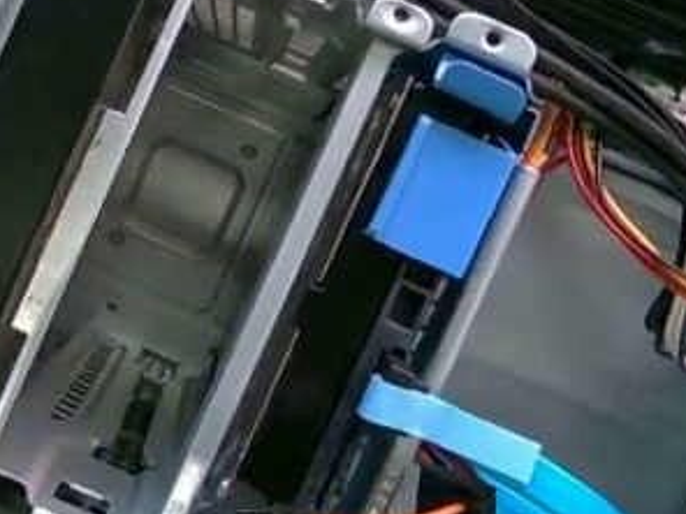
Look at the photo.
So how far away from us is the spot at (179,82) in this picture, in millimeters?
324 millimeters

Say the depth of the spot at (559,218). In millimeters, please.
350 millimeters

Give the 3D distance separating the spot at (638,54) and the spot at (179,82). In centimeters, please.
15.3 centimeters

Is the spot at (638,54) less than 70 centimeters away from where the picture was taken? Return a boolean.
true

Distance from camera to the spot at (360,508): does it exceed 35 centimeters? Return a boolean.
false

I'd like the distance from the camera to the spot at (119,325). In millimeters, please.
330 millimeters

